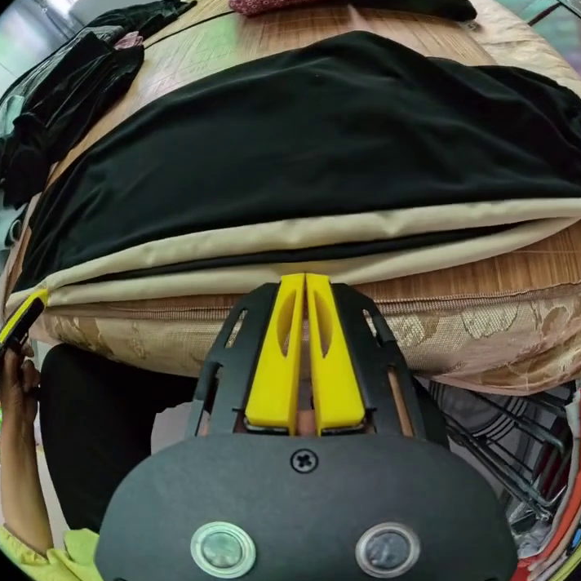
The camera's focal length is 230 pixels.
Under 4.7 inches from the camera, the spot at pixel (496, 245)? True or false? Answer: False.
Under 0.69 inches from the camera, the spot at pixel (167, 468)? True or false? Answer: False.
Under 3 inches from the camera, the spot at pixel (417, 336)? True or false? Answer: False.
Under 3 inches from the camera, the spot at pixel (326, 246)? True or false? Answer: False.
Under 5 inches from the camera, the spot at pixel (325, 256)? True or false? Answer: False.
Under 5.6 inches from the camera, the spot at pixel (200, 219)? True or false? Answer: False.
